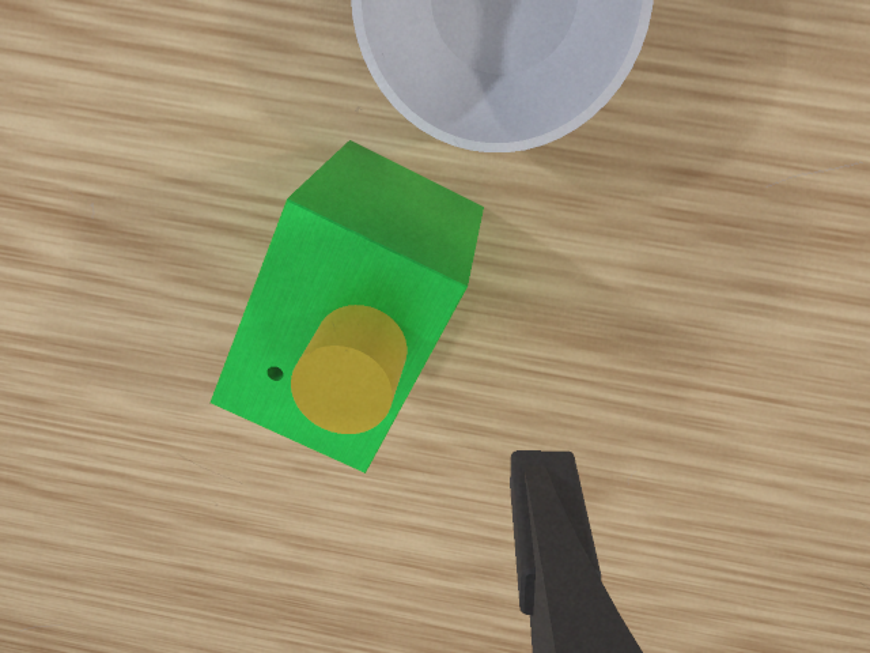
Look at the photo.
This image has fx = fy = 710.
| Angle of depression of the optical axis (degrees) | 62° |
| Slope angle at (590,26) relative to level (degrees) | 54° |
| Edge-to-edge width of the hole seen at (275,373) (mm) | 5 millimetres |
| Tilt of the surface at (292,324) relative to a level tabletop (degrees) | 0° |
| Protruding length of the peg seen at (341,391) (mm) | 25 millimetres |
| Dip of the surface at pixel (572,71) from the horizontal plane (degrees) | 59° |
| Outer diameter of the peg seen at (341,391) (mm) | 28 millimetres |
